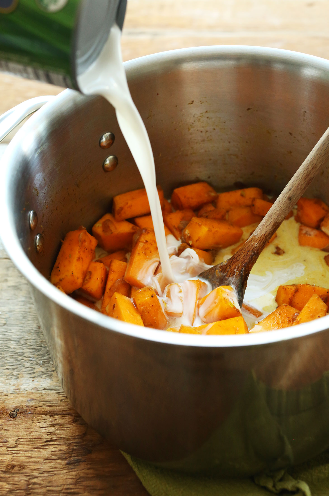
the pouring stream of coconut milk vs point (x=154, y=86), which is further away
Answer in a sentence.
Answer: My answer is point (x=154, y=86).
What's the length of the vector from the orange squash cube located at (x=73, y=260) to the pouring stream of coconut milk located at (x=129, y=127)? Tell me briefly.
Answer: Around 97 mm, point to point.
Depth reading at point (x=179, y=266)? Tell me briefly.
Answer: Roughly 501 mm from the viewpoint.
How much is the distance from point (x=9, y=61) to point (x=154, y=86)? Tell me briefly.
Answer: About 167 mm apart.
